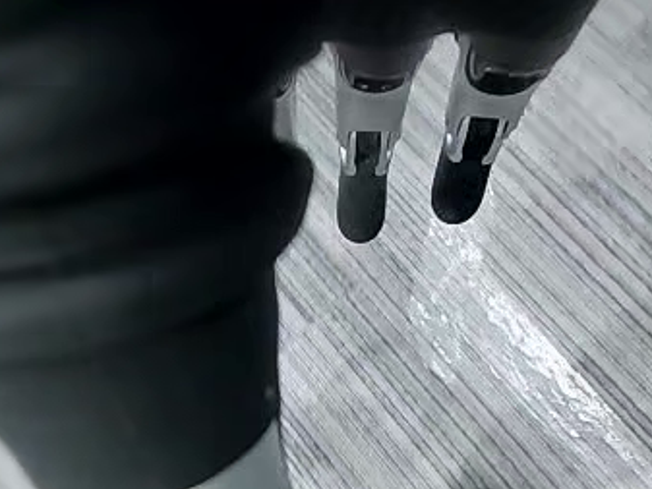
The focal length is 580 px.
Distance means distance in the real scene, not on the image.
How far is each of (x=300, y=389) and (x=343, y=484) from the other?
0.09m

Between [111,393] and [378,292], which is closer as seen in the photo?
[111,393]

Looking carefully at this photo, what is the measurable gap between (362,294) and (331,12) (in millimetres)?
490

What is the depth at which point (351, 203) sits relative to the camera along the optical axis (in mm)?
148

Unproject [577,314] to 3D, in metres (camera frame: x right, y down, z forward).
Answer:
(0.216, 0.060, 0.501)

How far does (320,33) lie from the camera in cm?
6.0

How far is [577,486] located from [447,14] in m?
0.49

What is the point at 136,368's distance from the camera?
58 mm

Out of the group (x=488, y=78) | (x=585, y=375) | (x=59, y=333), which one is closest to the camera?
(x=59, y=333)

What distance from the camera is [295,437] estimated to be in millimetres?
517

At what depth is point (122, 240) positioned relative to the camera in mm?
52

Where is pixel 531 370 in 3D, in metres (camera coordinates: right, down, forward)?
(0.177, 0.109, 0.496)

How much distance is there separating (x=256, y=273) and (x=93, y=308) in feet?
0.05

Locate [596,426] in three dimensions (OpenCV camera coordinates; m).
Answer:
(0.225, 0.151, 0.472)

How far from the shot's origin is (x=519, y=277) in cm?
52.0

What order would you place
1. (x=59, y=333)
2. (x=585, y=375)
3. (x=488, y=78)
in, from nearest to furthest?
(x=59, y=333)
(x=488, y=78)
(x=585, y=375)

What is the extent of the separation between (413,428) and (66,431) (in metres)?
0.47

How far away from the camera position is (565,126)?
21.54 inches

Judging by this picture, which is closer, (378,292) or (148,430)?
(148,430)

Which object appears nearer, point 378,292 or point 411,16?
point 411,16

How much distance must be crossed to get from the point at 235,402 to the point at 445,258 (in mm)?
489

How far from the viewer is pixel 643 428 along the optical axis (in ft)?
1.52

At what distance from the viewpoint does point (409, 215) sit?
560 mm
